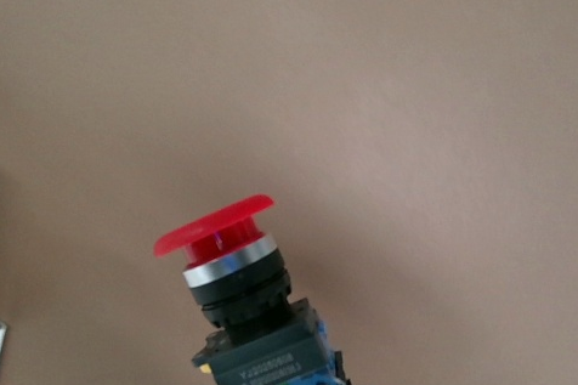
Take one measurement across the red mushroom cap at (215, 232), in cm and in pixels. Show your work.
Real span ≈ 1.2 cm
Opposite edges: (208, 215), (226, 254)
Span in pixels = sqrt((226 - 208)^2 + (254 - 215)^2) = 43 px
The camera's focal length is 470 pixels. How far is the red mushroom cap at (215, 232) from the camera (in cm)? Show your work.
Depth = focal length * real span / span in pixels = 470 * 1.2 / 43 = 13.1 cm
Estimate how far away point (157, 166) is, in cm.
39.5
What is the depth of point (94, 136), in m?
0.39
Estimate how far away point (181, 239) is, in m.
0.14
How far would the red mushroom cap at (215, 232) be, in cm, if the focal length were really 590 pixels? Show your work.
Depth = focal length * real span / span in pixels = 590 * 1.2 / 43 = 16.5 cm
